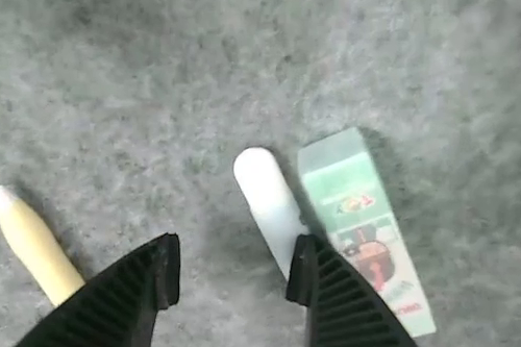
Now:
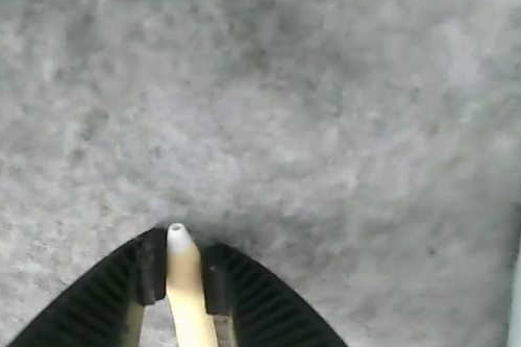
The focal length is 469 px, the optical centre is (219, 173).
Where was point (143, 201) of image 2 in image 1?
[0, 154]
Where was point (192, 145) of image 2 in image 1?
[38, 96]
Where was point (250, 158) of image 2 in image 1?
[87, 106]
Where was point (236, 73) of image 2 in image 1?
[66, 28]
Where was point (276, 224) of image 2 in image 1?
[117, 169]
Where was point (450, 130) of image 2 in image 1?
[233, 72]
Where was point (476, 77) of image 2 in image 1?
[242, 27]
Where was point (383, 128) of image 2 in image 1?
[185, 73]
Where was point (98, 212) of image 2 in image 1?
out of view
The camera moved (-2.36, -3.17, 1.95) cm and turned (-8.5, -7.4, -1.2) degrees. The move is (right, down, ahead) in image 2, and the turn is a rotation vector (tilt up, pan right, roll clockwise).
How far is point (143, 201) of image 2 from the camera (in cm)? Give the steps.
Match in image 1: (0, 154)
Lens distortion: small
Without the rotation = (0, 154) rotated by (8.5, 7.4, 1.2) degrees = (68, 82)
Disparity in y = 82 - 201 = -119 px
Pixels from centre = 82 - 173 = -91 px
Depth = (focal length * move down - pixels from centre * move ahead) / disparity = (469 * (-3.17) - (-91) * 1.95) / (-119) = (-1486.73 - (-177.45)) / (-119) = -1309.28 / (-119) = 11.0 cm
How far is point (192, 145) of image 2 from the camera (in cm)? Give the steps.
Match in image 1: (38, 96)
Lens distortion: small
Without the rotation = (38, 96) rotated by (8.5, 7.4, 1.2) degrees = (102, 24)
Disparity in y = 24 - 145 = -121 px
Pixels from centre = 24 - 173 = -149 px
Depth = (focal length * move down - pixels from centre * move ahead) / disparity = (469 * (-3.17) - (-149) * 1.95) / (-121) = (-1486.73 - (-290.55)) / (-121) = -1196.18 / (-121) = 9.9 cm
